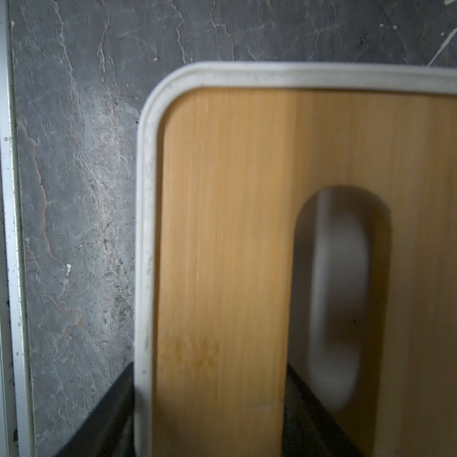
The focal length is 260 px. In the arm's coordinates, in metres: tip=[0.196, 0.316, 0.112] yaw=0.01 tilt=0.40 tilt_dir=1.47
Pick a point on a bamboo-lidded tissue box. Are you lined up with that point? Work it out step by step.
Bamboo-lidded tissue box: at (448, 145)
Going straight down, the gripper lands at: (214, 375)
Offset right in the image: about 0.063 m
Offset up in the image: about 0.074 m
Image right, in the arm's axes = (cos(yaw), sin(yaw)) = (cos(0.01), sin(0.01)) = (1.000, 0.010)
Image up, in the arm's axes = (-sin(yaw), cos(yaw)) = (-0.010, 1.000)
Move = offset right * image right + offset up * image up = 0.063 * (1.000, 0.010) + 0.074 * (-0.010, 1.000) = (0.062, 0.075) m
Goal = tip + move = (0.196, 0.316) + (0.062, 0.075) = (0.258, 0.391) m
Length of the move = sqrt(0.062^2 + 0.075^2) = 0.097 m
Lined up (within 0.02 m)? 0.097 >= 0.02, so no
